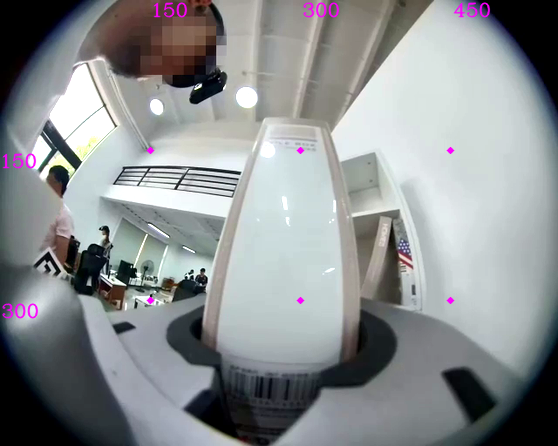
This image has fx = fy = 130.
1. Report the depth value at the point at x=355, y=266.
about 7 cm
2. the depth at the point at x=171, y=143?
about 337 cm
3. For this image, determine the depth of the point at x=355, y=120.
about 115 cm
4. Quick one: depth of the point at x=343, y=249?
about 7 cm
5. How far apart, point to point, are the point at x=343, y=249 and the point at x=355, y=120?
about 182 cm
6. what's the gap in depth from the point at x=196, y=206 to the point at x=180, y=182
about 44 cm
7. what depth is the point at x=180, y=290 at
about 162 cm
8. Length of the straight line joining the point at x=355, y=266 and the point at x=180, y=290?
about 242 cm
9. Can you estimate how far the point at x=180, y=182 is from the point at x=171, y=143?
about 218 cm
